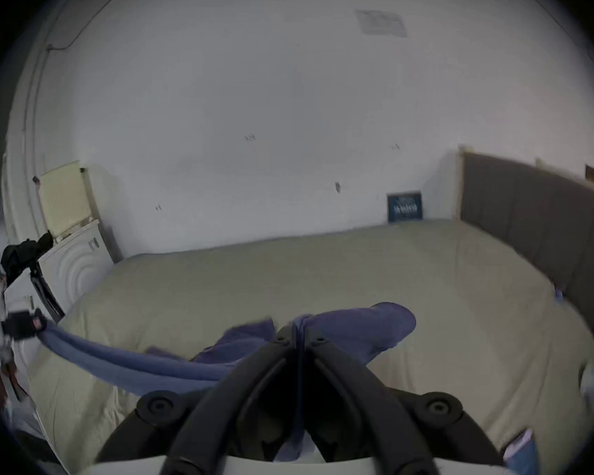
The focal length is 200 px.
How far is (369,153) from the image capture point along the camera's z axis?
29.74 inches

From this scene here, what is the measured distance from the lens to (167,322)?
0.45m

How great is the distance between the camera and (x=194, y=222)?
94.6 centimetres

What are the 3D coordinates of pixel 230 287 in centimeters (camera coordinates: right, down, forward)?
(-20.9, 15.6, 58.3)

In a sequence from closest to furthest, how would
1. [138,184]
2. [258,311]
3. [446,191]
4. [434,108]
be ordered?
[258,311]
[434,108]
[446,191]
[138,184]

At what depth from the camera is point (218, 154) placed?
802mm

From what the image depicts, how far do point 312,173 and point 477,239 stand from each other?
2.328 feet

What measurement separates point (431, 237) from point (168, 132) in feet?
4.15

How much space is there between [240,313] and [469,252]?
707mm

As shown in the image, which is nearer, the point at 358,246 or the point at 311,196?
the point at 358,246

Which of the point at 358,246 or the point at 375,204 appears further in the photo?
the point at 375,204

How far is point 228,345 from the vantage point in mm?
337

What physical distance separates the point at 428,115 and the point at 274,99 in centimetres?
68.3

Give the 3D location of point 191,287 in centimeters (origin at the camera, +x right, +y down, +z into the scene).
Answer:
(-37.5, 17.4, 61.8)

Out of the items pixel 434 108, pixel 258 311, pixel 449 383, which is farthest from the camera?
pixel 434 108

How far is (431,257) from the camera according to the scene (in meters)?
0.51

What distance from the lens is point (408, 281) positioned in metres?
0.45

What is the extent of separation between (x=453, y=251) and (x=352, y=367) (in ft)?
2.14

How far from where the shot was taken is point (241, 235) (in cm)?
95.5

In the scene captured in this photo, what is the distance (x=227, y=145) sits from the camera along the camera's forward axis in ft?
2.57

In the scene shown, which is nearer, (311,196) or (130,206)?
(311,196)

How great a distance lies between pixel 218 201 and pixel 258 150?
0.31 metres

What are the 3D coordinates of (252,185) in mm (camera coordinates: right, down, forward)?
(-200, -235, 852)
